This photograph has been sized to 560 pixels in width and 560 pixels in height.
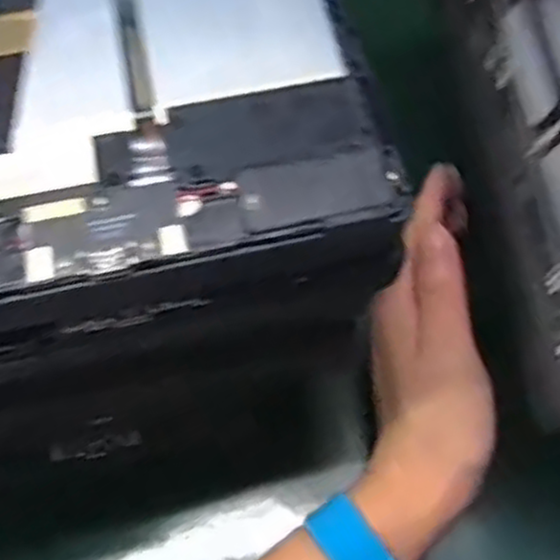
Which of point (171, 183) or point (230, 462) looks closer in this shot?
point (171, 183)

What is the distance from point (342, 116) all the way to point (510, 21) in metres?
0.136

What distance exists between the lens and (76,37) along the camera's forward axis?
8.26 inches

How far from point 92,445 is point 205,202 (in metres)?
0.177

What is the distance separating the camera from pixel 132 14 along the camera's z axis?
21.4cm

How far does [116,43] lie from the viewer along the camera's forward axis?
0.209 meters

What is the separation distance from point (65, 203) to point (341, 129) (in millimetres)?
72

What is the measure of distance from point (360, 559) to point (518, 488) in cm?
11.8

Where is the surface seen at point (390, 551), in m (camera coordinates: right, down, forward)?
(0.043, 0.104, 0.302)

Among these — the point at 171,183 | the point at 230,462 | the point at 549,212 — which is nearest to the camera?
the point at 171,183

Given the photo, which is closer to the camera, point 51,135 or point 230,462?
point 51,135

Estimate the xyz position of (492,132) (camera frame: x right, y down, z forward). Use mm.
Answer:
(84, -58, 290)

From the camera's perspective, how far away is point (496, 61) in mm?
289

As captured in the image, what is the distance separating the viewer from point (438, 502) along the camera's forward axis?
11.74 inches

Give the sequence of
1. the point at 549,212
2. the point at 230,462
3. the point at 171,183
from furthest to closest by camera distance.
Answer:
1. the point at 230,462
2. the point at 549,212
3. the point at 171,183

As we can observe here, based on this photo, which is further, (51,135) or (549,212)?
(549,212)

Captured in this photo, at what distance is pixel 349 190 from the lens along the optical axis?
0.184 metres

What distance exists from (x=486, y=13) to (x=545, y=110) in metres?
0.047

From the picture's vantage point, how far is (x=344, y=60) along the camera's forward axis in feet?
0.678

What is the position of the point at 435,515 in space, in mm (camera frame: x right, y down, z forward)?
(60, 90, 299)

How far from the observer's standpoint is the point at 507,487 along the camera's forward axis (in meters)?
0.382

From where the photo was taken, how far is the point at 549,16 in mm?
291

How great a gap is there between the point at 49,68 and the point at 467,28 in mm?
175
